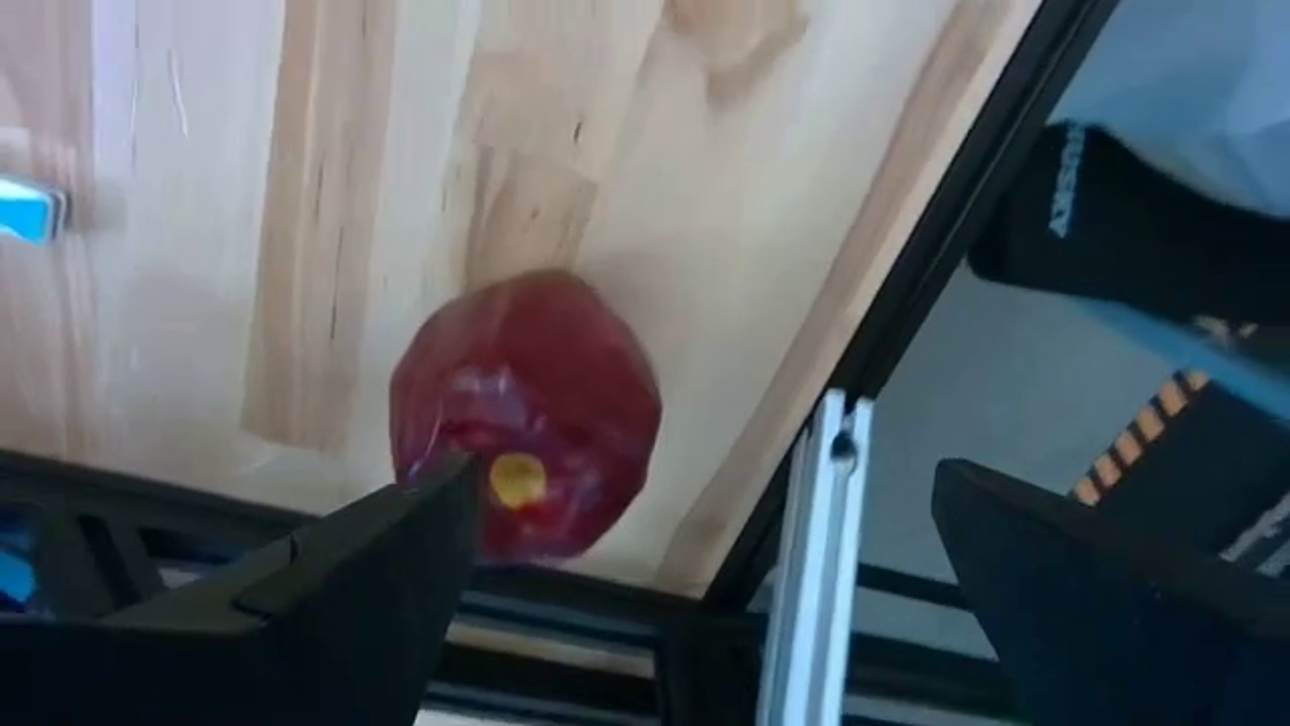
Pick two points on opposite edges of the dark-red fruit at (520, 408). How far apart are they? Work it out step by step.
Real size ≈ 7.2 cm
Endpoints: (425, 322), (628, 506)
Size in pixels = √((628 − 425)² + (506 − 322)²) = 274 px
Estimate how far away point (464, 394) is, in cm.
14.5
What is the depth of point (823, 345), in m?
0.226
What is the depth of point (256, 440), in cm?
22.5
